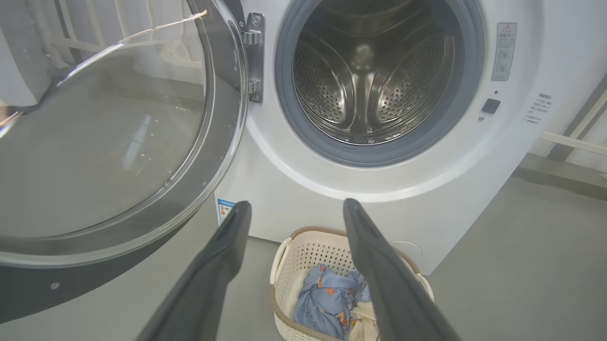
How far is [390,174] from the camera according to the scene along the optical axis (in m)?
0.473

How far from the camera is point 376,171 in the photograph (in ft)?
1.560

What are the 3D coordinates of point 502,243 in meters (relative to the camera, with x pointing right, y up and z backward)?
(0.675, -0.262, -0.763)

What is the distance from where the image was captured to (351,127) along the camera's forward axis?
1.558 feet

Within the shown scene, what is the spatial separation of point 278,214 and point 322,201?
0.118m

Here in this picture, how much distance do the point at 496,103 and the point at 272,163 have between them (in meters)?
0.405

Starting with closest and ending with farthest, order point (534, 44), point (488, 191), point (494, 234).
1. point (534, 44)
2. point (488, 191)
3. point (494, 234)

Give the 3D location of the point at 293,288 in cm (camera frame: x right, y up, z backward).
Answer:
(-2.0, -28.5, -53.9)

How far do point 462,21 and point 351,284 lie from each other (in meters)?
0.508

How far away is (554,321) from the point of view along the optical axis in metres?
0.552

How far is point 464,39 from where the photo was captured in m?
0.326

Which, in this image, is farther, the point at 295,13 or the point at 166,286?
the point at 166,286

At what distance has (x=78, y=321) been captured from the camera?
426 millimetres

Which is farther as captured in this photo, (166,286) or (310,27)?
(166,286)

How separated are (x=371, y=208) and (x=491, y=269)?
0.490 metres

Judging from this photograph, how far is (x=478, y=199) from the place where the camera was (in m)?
0.450

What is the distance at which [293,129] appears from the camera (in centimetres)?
45.9

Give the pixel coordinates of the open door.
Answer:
(119, 142)
